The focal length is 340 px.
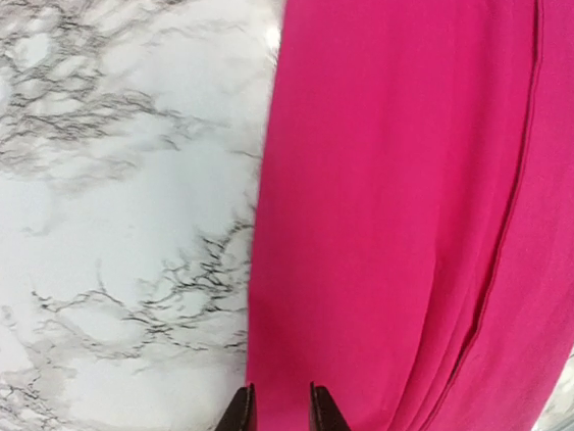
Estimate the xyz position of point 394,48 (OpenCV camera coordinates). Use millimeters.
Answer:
(52, -80, 148)

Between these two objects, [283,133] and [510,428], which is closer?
[283,133]

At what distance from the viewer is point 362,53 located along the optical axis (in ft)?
0.48

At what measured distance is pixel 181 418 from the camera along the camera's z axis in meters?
0.17

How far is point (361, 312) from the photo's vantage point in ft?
0.52

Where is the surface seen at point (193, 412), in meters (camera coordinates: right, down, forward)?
(-0.055, 0.115, 0.175)

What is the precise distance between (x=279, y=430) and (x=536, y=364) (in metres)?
0.17

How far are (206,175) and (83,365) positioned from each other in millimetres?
140

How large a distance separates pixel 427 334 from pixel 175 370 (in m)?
0.14

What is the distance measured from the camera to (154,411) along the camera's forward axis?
174mm

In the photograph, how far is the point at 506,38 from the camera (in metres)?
0.15

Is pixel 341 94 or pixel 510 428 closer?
pixel 341 94

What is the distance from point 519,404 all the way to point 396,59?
0.772 feet

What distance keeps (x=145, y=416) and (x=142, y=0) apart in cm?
24.1

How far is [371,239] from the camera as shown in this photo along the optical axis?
0.16 m

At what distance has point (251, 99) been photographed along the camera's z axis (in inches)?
6.20

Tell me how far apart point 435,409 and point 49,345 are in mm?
239

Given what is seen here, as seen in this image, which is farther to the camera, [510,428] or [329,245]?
[510,428]

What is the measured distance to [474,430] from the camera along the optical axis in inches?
6.91

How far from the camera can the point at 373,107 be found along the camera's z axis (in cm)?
15.1

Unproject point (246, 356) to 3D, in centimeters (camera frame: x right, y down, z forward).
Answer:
(-2.1, 7.5, 17.1)
